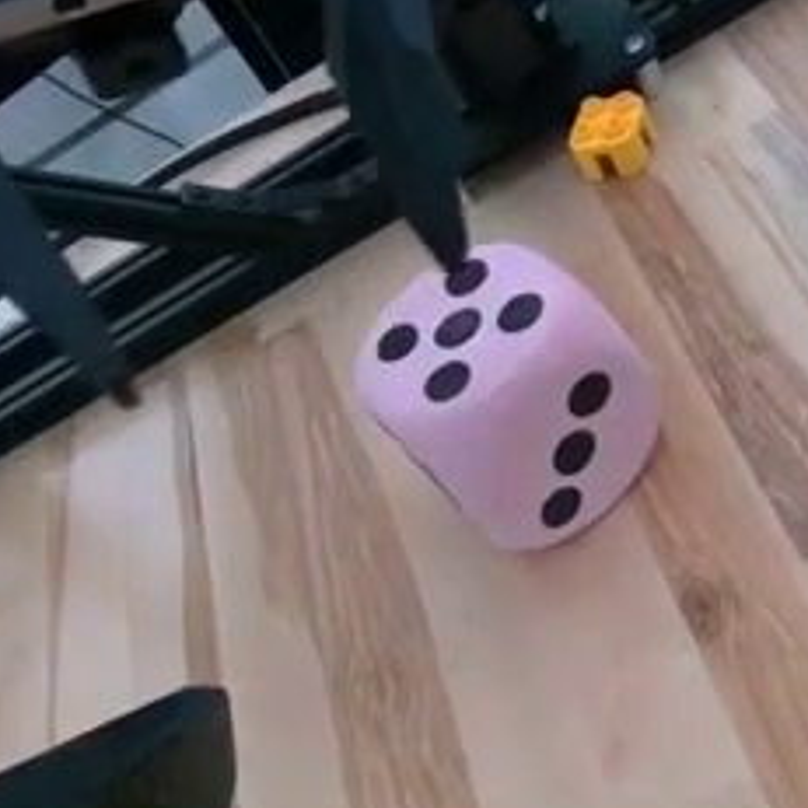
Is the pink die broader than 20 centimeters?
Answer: No.
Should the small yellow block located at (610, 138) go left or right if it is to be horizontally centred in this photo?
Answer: Left.
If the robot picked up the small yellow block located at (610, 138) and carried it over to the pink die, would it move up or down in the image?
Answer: Down.
